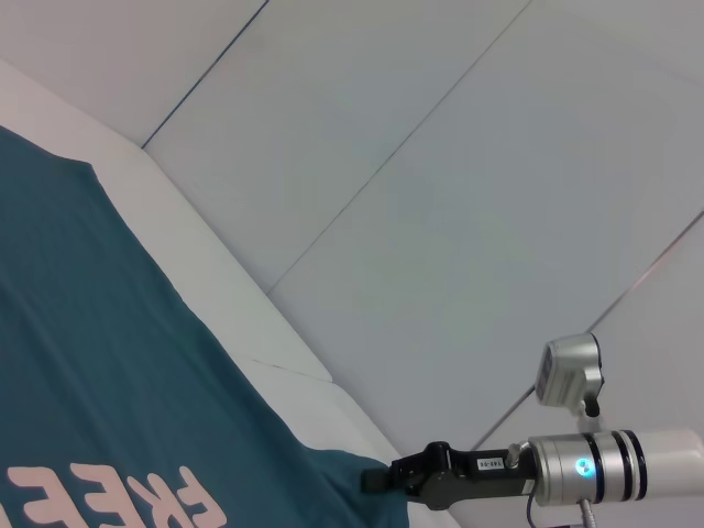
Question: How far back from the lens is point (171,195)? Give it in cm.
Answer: Roughly 107.7 cm

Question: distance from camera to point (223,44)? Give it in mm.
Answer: Roughly 1149 mm

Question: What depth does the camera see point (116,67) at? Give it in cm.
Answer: Roughly 105.6 cm

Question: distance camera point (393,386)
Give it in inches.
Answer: Roughly 36.2 in

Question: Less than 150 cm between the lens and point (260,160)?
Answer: Yes

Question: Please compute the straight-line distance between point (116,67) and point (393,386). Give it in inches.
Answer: Roughly 25.7 in

